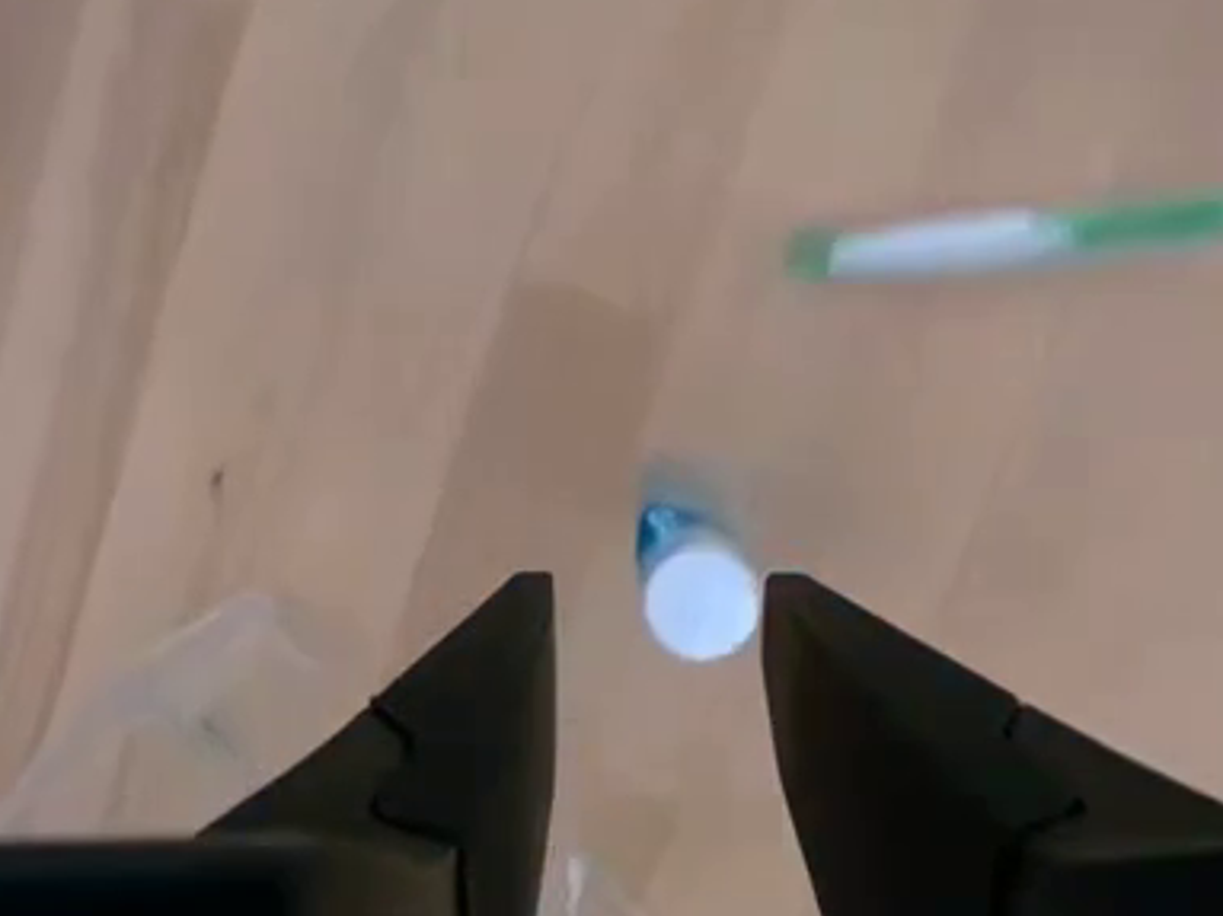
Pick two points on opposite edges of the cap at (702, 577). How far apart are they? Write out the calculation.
Physical span ≈ 2.2 cm
Edges: (639, 585), (753, 571)
Span in the image = √((753 − 639)² + (585 − 571)²) = 115 px
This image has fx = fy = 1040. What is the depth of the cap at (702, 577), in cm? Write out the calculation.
Distance = focal length × physical span / span in the image = 1040 × 2.2 / 115 = 19.9 cm
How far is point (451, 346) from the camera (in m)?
0.29
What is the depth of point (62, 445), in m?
0.31
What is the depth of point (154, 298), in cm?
29.9
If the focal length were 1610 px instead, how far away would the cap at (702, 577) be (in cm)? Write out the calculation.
Distance = focal length × physical span / span in the image = 1610 × 2.2 / 115 = 30.8 cm
